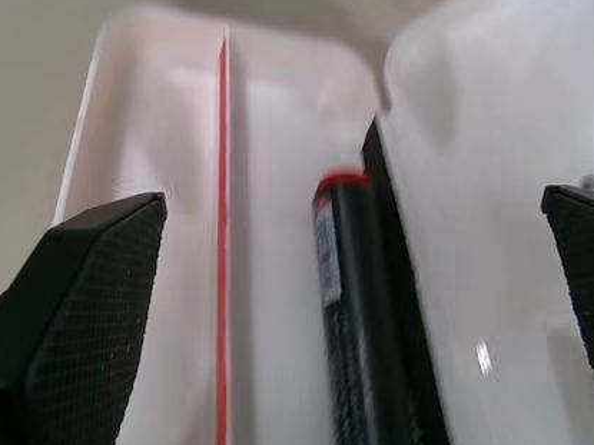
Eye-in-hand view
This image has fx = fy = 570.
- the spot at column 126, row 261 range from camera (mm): 84
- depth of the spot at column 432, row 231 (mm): 159
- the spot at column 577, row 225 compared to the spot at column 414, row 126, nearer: spot at column 577, row 225
